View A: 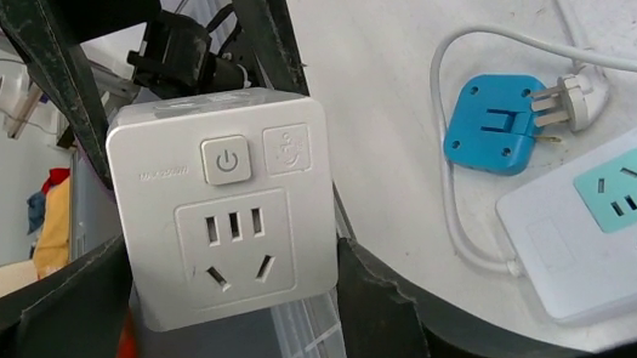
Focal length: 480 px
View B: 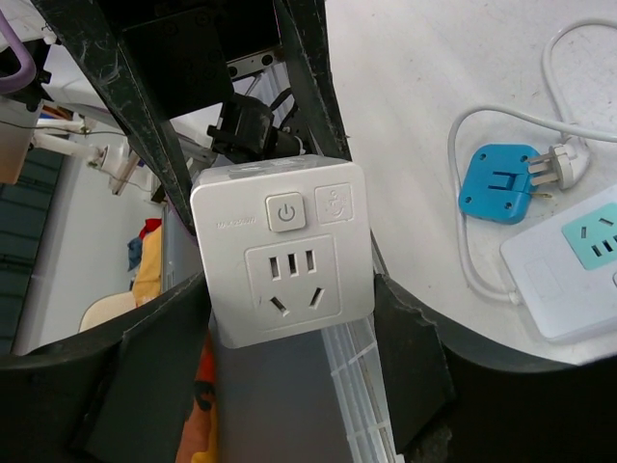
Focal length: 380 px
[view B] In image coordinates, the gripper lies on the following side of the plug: left.
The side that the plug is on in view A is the right.
